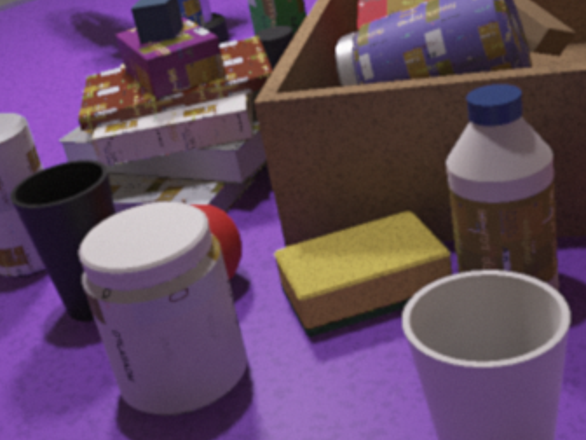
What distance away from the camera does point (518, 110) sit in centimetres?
51.0

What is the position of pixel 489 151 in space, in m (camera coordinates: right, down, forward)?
(0.111, -0.039, 0.512)

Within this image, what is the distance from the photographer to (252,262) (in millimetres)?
660

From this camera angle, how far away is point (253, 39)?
2.734ft

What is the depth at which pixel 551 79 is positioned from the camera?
0.564 m

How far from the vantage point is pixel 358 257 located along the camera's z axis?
58.0 centimetres

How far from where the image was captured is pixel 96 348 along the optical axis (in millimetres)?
596

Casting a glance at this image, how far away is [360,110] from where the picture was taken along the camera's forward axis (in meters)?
0.601

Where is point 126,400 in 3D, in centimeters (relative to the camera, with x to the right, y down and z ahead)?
(-10.2, 11.0, 52.9)

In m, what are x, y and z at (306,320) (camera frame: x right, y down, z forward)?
(0.008, 0.064, 0.559)

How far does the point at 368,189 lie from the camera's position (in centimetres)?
63.1

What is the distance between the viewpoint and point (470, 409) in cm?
39.7
